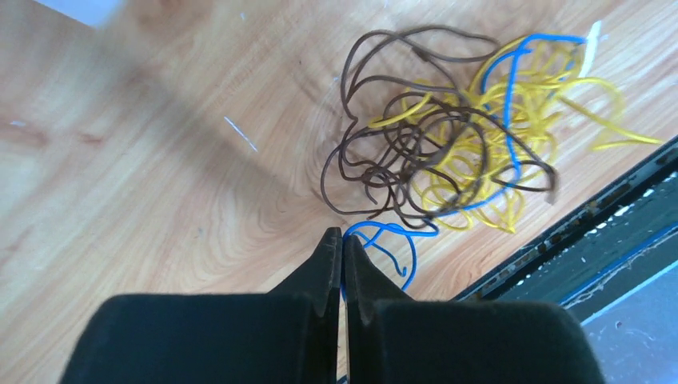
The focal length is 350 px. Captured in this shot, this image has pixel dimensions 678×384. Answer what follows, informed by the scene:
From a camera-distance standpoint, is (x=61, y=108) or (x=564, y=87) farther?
(x=564, y=87)

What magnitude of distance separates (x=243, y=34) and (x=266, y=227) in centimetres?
10.4

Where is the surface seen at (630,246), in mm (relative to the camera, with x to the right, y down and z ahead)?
(251, 44, 300)

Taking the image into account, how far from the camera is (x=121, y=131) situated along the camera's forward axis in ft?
0.516

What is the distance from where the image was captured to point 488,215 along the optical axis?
9.53 inches

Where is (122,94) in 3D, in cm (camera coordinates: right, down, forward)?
(-9.7, -4.4, 14.9)

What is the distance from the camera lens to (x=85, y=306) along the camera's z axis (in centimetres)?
20.3

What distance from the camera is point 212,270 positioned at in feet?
0.689

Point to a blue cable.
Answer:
(398, 230)

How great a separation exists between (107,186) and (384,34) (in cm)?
15.4

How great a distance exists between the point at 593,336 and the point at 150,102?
18.24 inches

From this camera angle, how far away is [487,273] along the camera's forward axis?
0.911ft

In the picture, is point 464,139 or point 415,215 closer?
point 464,139

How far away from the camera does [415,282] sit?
261mm

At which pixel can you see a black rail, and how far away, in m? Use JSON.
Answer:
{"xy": [575, 232], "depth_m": 0.288}

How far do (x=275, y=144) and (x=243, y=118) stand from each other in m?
0.021

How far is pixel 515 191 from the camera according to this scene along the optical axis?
0.772 feet

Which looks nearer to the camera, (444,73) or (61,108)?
(61,108)

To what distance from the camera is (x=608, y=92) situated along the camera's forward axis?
0.210 m
